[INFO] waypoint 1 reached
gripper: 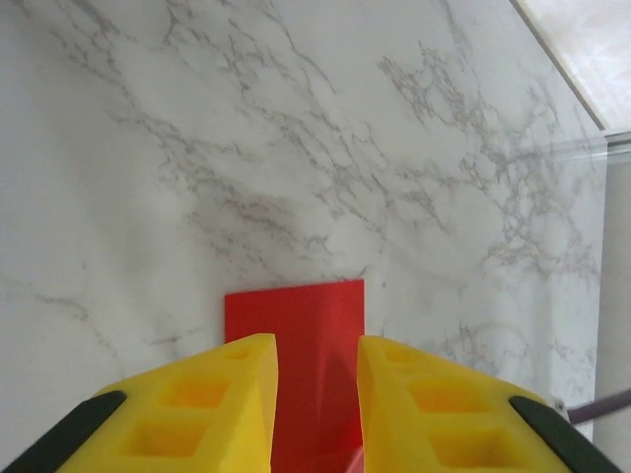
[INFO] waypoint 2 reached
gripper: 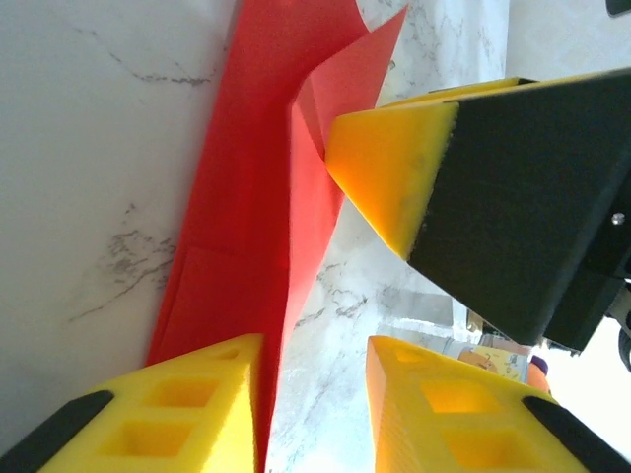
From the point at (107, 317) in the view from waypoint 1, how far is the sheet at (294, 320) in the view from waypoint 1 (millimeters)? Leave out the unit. 93
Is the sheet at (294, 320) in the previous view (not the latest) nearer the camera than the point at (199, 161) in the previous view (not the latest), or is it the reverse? point at (199, 161) in the previous view (not the latest)
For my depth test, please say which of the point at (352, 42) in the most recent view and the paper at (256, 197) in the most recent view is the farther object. point at (352, 42) in the most recent view
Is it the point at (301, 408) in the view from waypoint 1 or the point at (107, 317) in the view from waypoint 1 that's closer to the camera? point at (107, 317) in the view from waypoint 1
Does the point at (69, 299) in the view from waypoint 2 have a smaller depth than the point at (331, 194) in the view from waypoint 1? Yes
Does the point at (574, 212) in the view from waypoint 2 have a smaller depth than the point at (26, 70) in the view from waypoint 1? Yes
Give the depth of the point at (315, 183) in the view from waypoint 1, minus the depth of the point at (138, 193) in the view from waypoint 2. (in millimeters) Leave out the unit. 146
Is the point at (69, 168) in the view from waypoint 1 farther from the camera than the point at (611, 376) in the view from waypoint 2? No
